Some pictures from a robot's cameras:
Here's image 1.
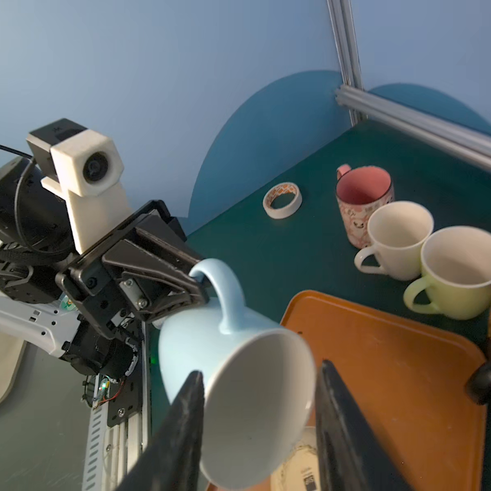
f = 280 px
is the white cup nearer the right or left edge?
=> Right
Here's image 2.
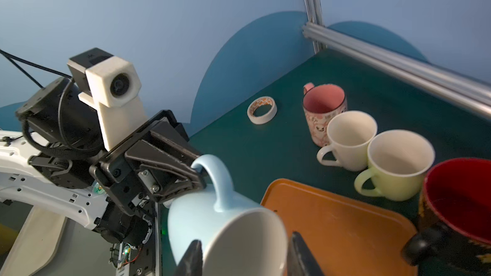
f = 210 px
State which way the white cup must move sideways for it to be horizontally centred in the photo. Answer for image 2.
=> Left
